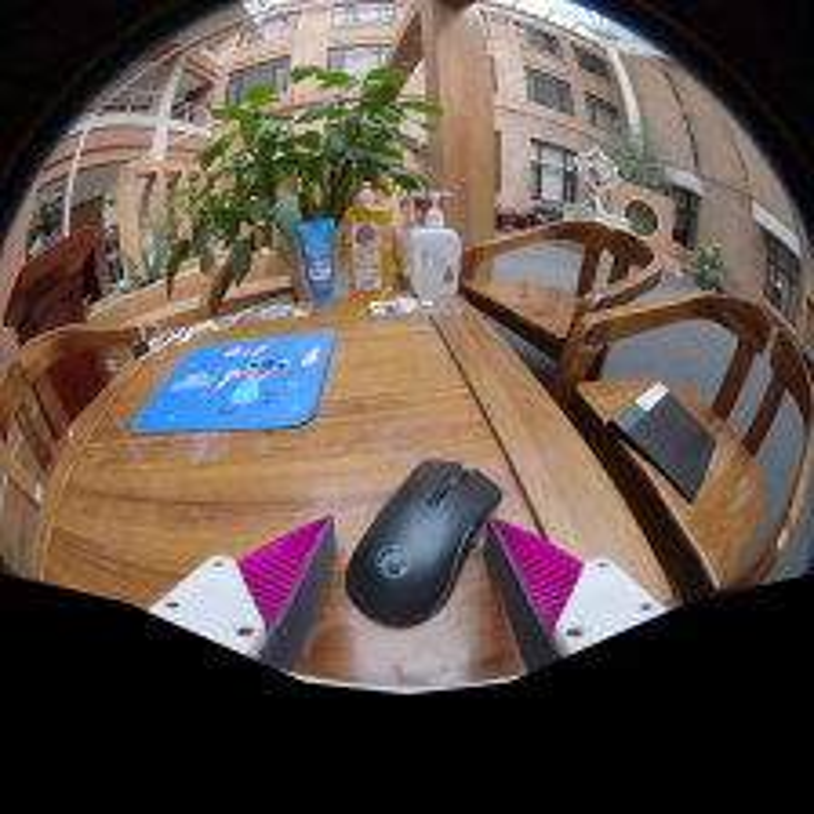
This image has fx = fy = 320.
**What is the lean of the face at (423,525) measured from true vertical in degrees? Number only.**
82

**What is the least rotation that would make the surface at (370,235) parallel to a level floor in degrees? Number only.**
88

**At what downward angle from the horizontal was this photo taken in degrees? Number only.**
38

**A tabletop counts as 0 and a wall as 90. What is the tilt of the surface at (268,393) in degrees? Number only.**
0

